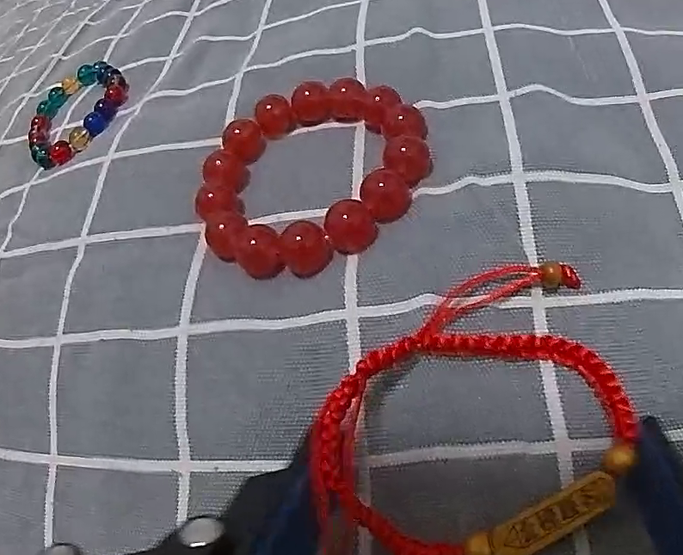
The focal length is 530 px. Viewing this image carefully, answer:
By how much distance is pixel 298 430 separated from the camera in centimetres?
12.3

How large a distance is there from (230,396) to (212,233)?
4.9 centimetres

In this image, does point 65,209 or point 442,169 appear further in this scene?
point 65,209

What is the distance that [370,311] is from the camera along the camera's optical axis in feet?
0.436

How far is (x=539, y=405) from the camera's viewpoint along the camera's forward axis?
11.0cm

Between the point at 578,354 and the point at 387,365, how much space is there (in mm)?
44

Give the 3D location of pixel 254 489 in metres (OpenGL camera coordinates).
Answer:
(-0.017, -0.037, -0.090)

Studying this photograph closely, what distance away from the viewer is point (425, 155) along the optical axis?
149 millimetres

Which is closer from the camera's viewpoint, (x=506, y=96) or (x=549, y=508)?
(x=549, y=508)

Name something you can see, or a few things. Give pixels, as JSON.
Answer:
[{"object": "red braided cord bracelet", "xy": [470, 425]}]

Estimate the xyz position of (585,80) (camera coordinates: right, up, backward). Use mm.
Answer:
(77, 67, -154)

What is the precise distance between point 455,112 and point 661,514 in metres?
0.129

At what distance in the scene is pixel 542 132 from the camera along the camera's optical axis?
147mm

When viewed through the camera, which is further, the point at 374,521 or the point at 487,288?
the point at 487,288

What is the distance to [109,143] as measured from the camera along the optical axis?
199 mm

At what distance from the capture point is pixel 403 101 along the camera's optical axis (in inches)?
6.48

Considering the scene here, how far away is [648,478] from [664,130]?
11.0cm

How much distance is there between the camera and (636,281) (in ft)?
0.386
